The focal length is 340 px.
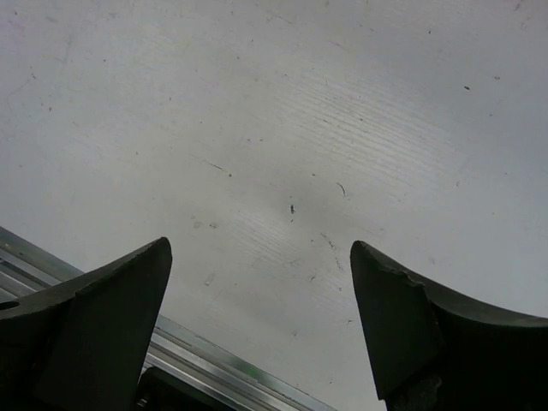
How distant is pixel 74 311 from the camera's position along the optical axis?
0.254 feet

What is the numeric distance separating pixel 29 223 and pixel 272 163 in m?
0.26

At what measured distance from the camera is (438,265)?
0.913 feet

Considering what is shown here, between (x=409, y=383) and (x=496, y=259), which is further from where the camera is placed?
(x=496, y=259)

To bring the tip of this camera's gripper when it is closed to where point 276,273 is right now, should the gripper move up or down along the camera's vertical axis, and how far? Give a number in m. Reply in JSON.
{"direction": "down", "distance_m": 0.040}

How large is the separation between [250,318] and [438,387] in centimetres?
25.6

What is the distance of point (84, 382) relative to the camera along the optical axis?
8.2 centimetres

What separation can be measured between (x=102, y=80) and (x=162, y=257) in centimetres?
24.0

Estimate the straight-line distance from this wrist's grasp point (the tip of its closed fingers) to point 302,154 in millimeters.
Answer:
151

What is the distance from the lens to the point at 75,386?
0.260 feet

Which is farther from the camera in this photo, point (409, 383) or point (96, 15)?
point (96, 15)

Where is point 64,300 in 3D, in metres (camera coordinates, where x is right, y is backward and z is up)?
(-0.049, -0.078, -0.021)

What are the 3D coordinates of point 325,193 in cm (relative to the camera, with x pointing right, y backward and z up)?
(4.4, -28.5, 1.4)

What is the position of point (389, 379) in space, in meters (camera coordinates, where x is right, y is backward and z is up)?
(0.035, -0.101, -0.051)

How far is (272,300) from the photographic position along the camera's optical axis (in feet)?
1.01

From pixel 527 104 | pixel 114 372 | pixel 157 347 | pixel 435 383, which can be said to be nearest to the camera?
pixel 435 383

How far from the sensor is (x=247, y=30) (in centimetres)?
27.4

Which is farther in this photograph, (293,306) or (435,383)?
(293,306)

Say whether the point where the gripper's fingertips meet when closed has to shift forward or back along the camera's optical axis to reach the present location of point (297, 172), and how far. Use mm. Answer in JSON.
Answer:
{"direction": "forward", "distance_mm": 136}

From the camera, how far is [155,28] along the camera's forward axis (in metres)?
0.29

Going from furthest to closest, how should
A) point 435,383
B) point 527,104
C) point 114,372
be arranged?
point 527,104 → point 114,372 → point 435,383

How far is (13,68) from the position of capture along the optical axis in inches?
12.29

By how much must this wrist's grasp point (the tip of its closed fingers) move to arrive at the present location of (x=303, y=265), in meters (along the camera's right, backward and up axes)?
(0.032, -0.148, -0.031)

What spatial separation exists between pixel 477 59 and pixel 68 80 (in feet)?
1.14

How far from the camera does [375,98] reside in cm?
26.7

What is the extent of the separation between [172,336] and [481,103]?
34.0 centimetres

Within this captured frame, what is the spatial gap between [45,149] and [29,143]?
1.8 cm
